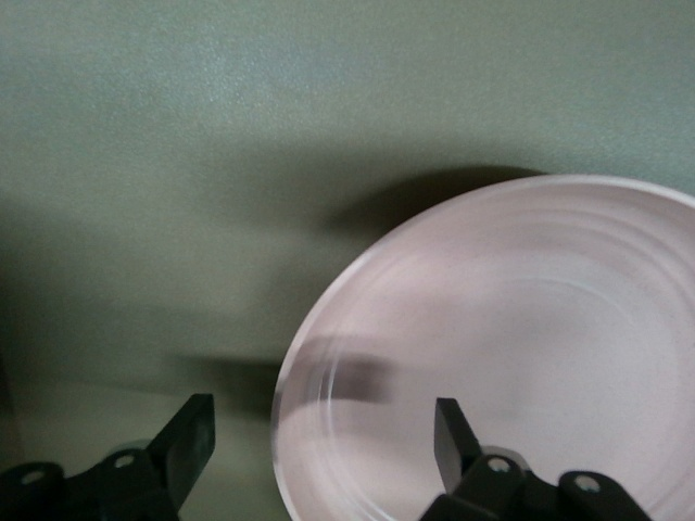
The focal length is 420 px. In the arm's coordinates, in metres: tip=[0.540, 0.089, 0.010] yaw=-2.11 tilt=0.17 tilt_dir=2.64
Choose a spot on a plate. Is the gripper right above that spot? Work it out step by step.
Plate: at (532, 301)
Going straight down, the gripper lands at: (325, 408)
Offset right in the picture ≈ 0.083 m
Offset up in the picture ≈ 0.045 m
Picture right, in the arm's axes = (cos(yaw), sin(yaw)) = (cos(-2.11), sin(-2.11)) = (-0.513, -0.858)
Picture up, in the arm's axes = (-sin(yaw), cos(yaw)) = (0.858, -0.513)
Move = offset right × picture right + offset up × picture up = 0.083 × (-0.513, -0.858) + 0.045 × (0.858, -0.513) = (-0.004, -0.094) m
Goal = tip + move = (0.540, 0.089) + (-0.004, -0.094) = (0.536, -0.005) m
Length of the move = √((-0.004)² + (-0.094)²) = 0.094 m
Lined up (within 0.02 m)? 0.094 ≥ 0.02, so no
